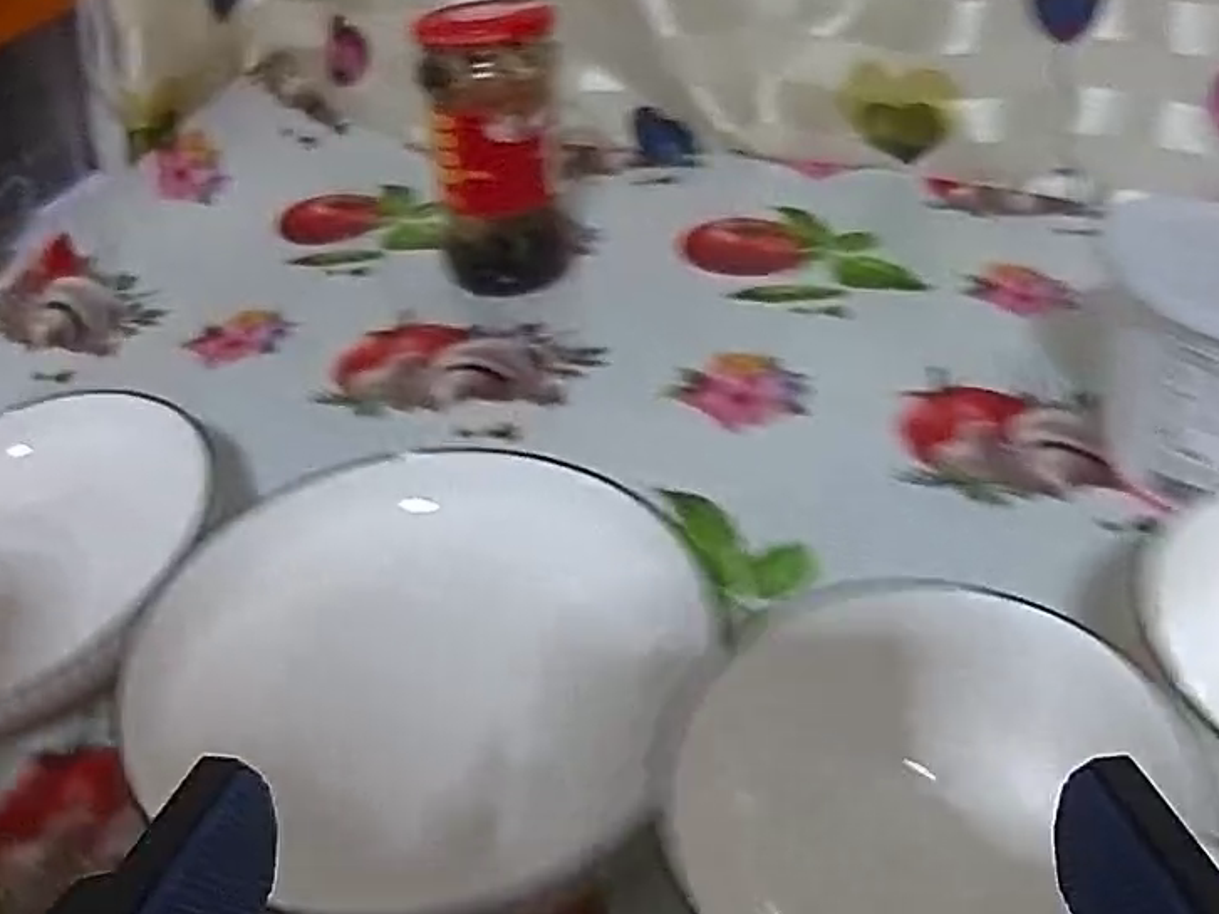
Which of the two, the shallow white dish at pixel (871,767) or the sauce jar at pixel (488,64), is further from the camera?
A) the shallow white dish B) the sauce jar
B)
Edge to edge, how wide is the sauce jar at pixel (488,64)?
A) 0.264 m B) 0.056 m C) 0.121 m
B)
Determine the distance from the sauce jar at pixel (488,64) to the shallow white dish at pixel (871,767).
A) 0.328 m B) 0.153 m
A)
